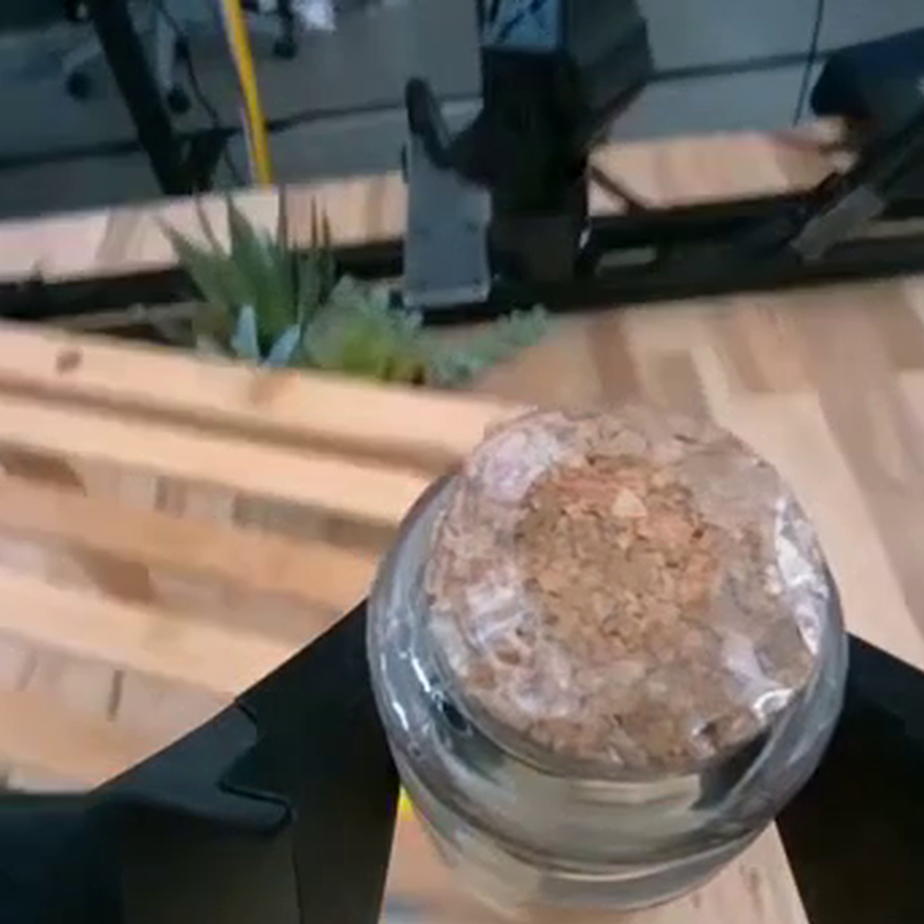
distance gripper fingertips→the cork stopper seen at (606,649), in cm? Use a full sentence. The gap from the gripper tips to the cork stopper seen at (606,649) is around 4.3 centimetres.
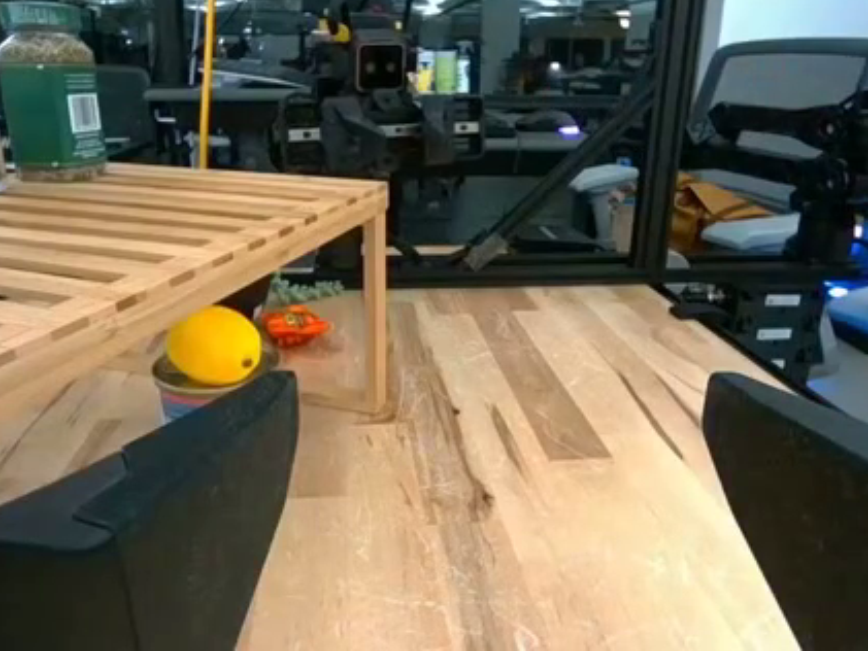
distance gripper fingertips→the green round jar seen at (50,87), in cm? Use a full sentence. The gap from the gripper tips to the green round jar seen at (50,87) is around 40.9 centimetres.
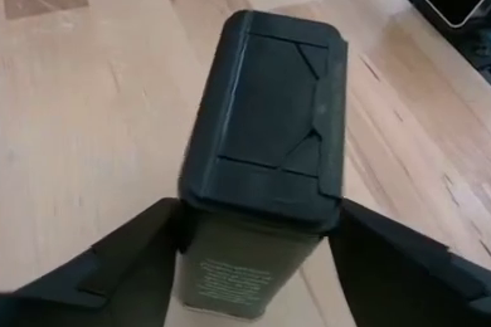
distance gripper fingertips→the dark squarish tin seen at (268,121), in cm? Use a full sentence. The gap from the gripper tips to the dark squarish tin seen at (268,121) is around 3.6 centimetres.
